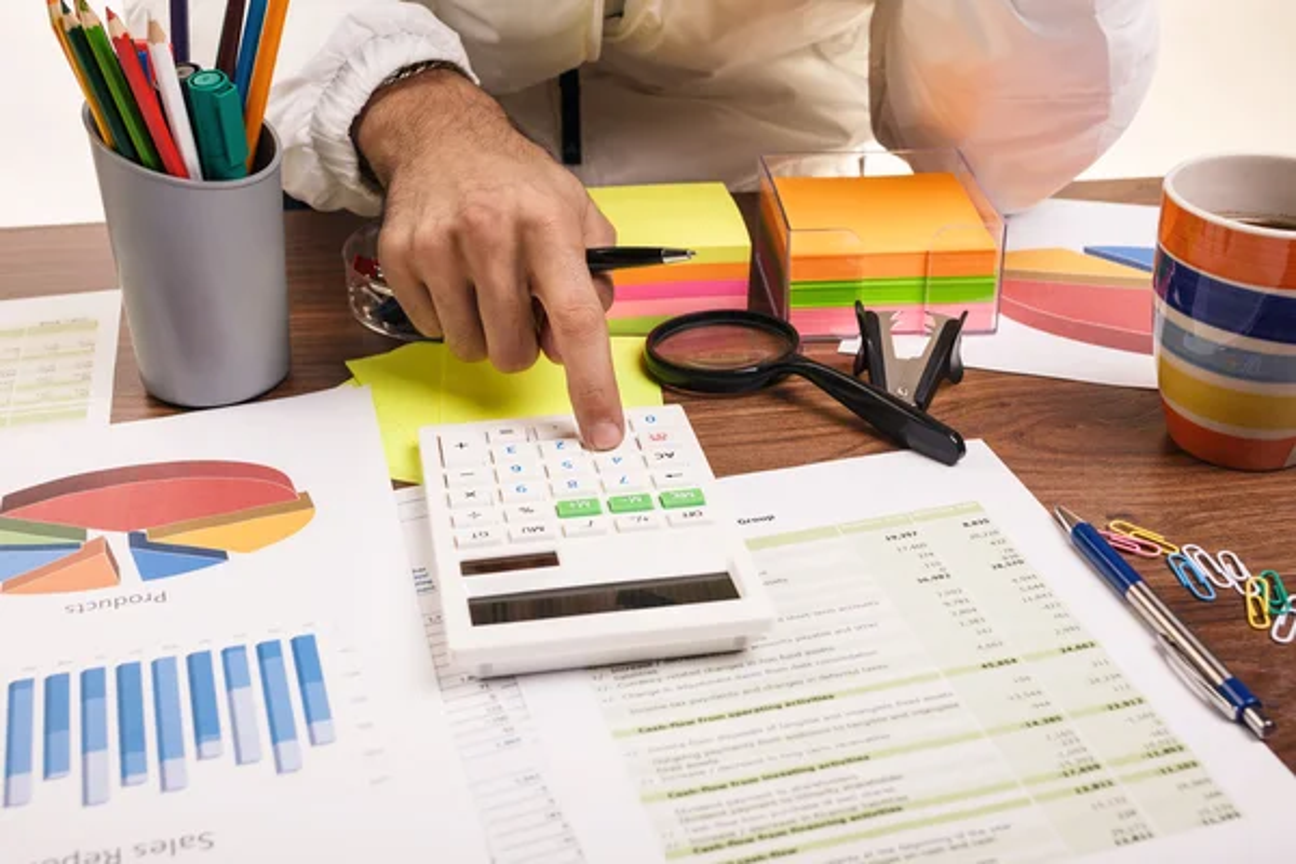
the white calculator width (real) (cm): 11.3
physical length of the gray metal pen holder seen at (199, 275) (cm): 11.8
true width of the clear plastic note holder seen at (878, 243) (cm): 9.6
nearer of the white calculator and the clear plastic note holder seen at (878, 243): white calculator
